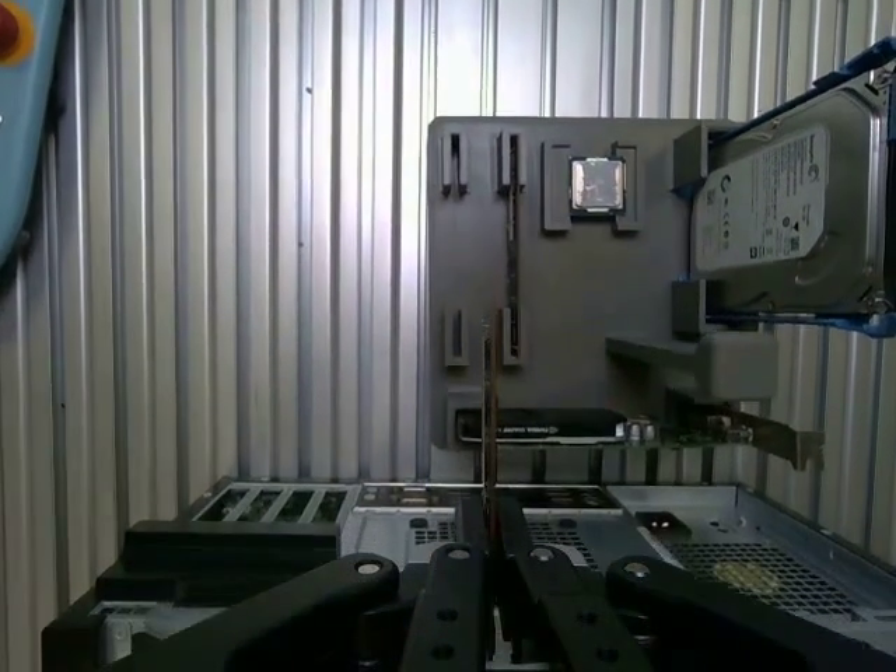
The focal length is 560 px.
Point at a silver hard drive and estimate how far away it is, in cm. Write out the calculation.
Pixel: (784, 196)
Opposite edges: (787, 112), (793, 313)
Apparent span = √((793 − 787)² + (313 − 112)²) = 201 px
Actual span ≈ 9.7 cm
Depth = focal length × actual span / apparent span = 560 × 9.7 / 201 = 27.0 cm
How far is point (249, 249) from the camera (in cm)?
35.4
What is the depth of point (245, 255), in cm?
35.4
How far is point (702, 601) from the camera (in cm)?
9.6
